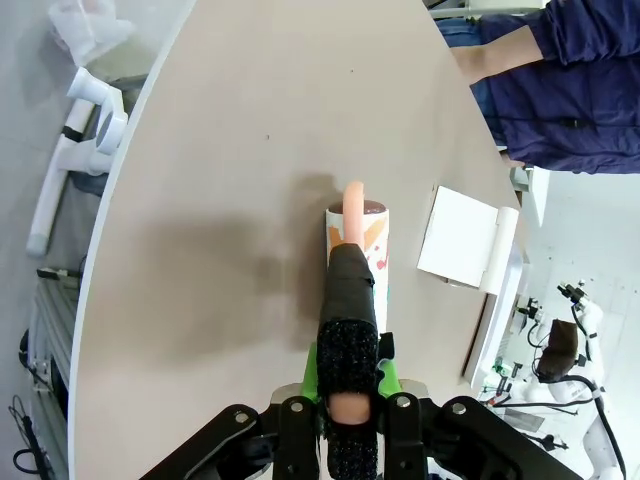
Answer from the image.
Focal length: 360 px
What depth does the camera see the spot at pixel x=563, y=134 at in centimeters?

Around 56.6 centimetres

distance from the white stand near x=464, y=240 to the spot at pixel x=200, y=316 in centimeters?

Around 33.1 centimetres

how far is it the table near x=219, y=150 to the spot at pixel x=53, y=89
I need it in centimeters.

Around 91.1 centimetres

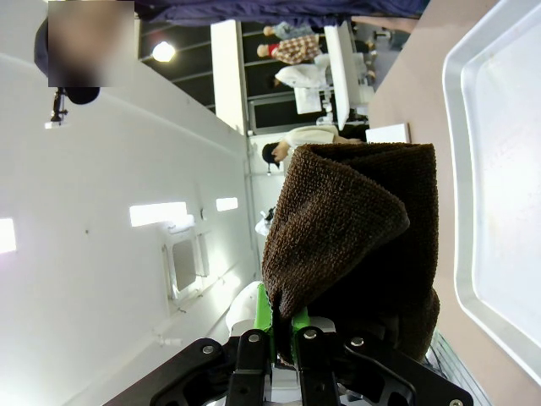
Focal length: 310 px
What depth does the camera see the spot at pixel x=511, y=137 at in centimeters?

Around 25.9 centimetres

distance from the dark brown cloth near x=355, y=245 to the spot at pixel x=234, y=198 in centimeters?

Around 506.0 centimetres

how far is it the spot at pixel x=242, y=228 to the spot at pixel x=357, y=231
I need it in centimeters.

Around 522.3 centimetres

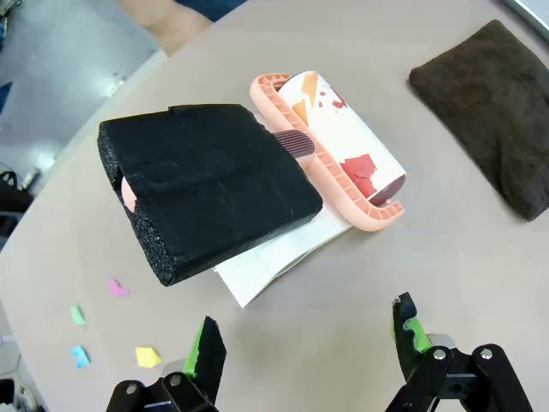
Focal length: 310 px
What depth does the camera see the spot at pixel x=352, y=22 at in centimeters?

Around 26.8 centimetres

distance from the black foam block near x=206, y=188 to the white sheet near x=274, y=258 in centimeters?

Around 7.3 centimetres

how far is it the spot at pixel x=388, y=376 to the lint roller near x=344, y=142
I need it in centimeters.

Around 18.1 centimetres

